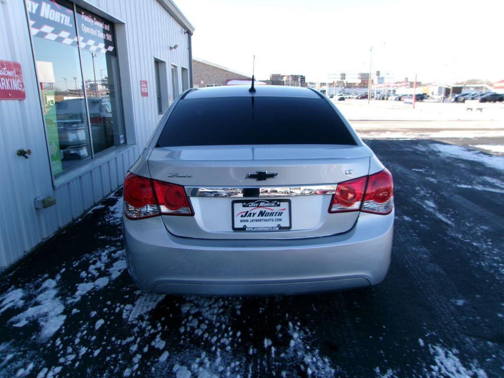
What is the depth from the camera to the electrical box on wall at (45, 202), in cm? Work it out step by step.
Edge pixels: (34, 203), (56, 201)
Real span parallel to the image plane ~ 23.4 cm
Span in pixels = sqrt((56 - 34)**2 + (203 - 201)**2) = 22 px
Focal length ~ 370 px
Depth = focal length * real span / span in pixels = 370 * 23.4 / 22 = 393.5 cm
